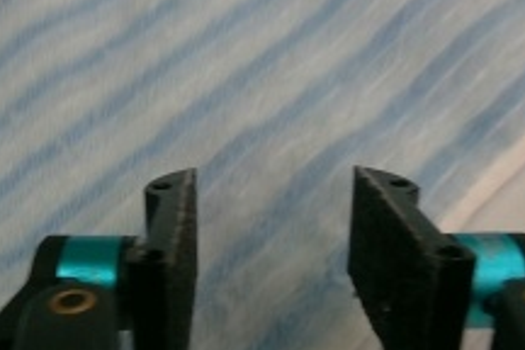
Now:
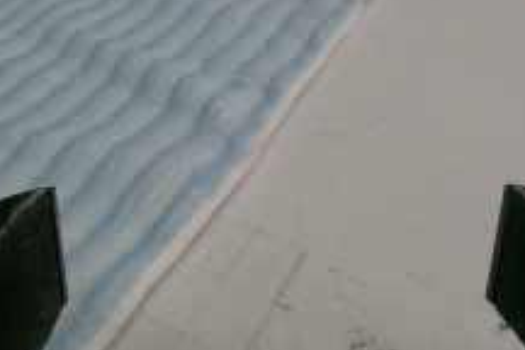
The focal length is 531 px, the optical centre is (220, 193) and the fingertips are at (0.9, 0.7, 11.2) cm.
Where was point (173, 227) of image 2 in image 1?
[514, 126]
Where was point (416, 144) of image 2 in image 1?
out of view
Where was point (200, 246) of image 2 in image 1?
out of view
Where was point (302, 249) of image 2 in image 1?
out of view
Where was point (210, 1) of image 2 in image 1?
out of view
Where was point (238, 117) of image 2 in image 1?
out of view
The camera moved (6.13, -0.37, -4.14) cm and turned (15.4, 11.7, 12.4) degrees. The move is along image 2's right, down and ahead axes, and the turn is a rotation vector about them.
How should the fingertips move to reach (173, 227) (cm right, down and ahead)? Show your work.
Match in image 1: (514, 126)
Lens distortion: small
Without the rotation = (514, 126) rotated by (-15.4, -11.7, -12.4) degrees = (379, 223)
Parallax in x = 379 - 173 = 206 px
Pixels from centre = 379 - 220 = 159 px
Depth = (focal length · move right - pixels from centre · move ahead) / parallax = (531 · 6.13 - 159 · (-4.14)) / 206 = (3255.03 - (-658.26)) / 206 = 3913.29 / 206 = 19.0 cm
Right of the camera = (x - centre x) · depth / focal length = (173 - 220) · 19.0 / 531 = -1.7 cm
Down from the camera = (y - centre y) · depth / focal length = (227 - 193) · 19.0 / 531 = 1.2 cm
From the fingertips = (right, down, depth) - fingertips = (-1.7, 1.2, 19.0) - (0.9, 0.7, 11.2) = (-2.6, 0.5, 7.8) cm
Between the fingers? no
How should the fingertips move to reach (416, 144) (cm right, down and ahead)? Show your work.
Match in image 1: out of view, so can't triangulate
Depth by eye ≈ 22.3 cm
Right of the camera = (x - centre x) · depth / focal length = (416 - 220) · 22.3 / 531 = 8.2 cm
Down from the camera = (y - centre y) · depth / focal length = (144 - 193) · 22.3 / 531 = -2.1 cm
From the fingertips = (right, down, depth) - fingertips = (8.2, -2.1, 22.3) - (0.9, 0.7, 11.2) = (7.3, -2.8, 11.1) cm
Between the fingers? no
